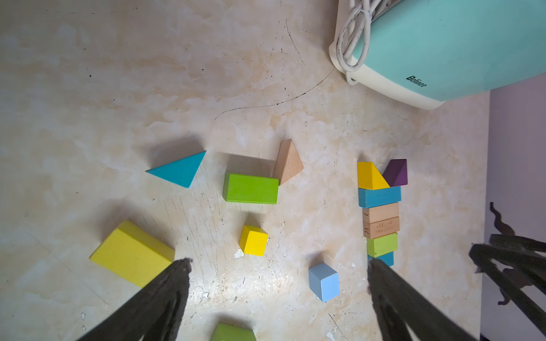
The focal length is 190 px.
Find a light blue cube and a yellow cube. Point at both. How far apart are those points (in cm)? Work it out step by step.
Light blue cube: pixel (323, 275), depth ≈ 26.2 cm
Yellow cube: pixel (253, 242), depth ≈ 22.0 cm
Offset across the image ≈ 10.9 cm
Depth offset = 26.2 - 22.0 = 4.2 cm
Total distance = √(offset across the image² + depth offset²) = √(10.9² + 4.2²) = 11.7 cm
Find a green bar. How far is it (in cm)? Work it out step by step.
Location: (245, 188)
Edges: (223, 186), (277, 192)
Apparent size = √((277 - 223)² + (192 - 186)²) = 54 px
Real size ≈ 6.2 cm
Depth = focal length · real size / apparent size = 190 · 6.2 / 54 = 21.8 cm
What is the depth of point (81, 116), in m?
0.178
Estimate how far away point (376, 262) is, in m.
0.090
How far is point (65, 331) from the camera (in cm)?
17.2
